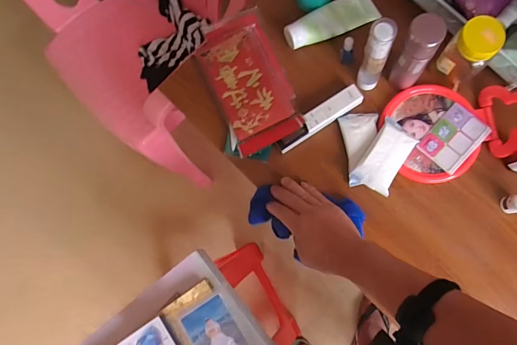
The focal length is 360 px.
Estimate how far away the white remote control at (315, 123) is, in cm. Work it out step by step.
Edge pixels: (278, 144), (360, 91)
Physical span across the line of sight ≈ 14.9 cm
Span in pixels = √((360 - 278)² + (144 - 91)²) = 98 px
Depth = focal length · physical span / span in pixels = 360 · 14.9 / 98 = 54.7 cm
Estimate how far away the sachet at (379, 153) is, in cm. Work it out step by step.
Edge pixels: (395, 121), (351, 186)
Physical span across the line of sight ≈ 11.6 cm
Span in pixels = √((395 - 351)² + (186 - 121)²) = 78 px
Depth = focal length · physical span / span in pixels = 360 · 11.6 / 78 = 53.5 cm
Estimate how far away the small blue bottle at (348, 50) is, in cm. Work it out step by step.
Edge pixels: (347, 36), (346, 65)
Physical span across the line of sight ≈ 4.4 cm
Span in pixels = √((347 - 346)² + (65 - 36)²) = 29 px
Depth = focal length · physical span / span in pixels = 360 · 4.4 / 29 = 54.6 cm
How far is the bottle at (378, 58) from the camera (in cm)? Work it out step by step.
Edge pixels: (388, 17), (363, 91)
Physical span across the line of sight ≈ 10.8 cm
Span in pixels = √((388 - 363)² + (91 - 17)²) = 78 px
Depth = focal length · physical span / span in pixels = 360 · 10.8 / 78 = 49.8 cm
